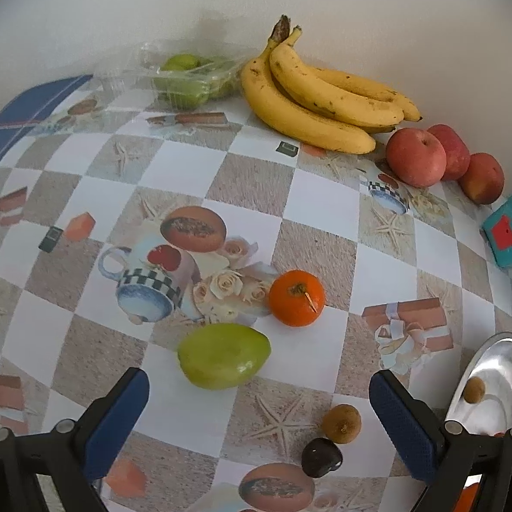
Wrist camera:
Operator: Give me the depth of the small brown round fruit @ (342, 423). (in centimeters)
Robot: around 14.6cm
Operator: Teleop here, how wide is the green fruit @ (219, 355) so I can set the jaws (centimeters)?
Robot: around 3.7cm
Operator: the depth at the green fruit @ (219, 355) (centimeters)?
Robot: around 14.0cm
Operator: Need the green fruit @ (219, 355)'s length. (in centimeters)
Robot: around 5.3cm
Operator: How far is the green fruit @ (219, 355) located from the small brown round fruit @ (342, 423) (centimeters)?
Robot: around 8.8cm
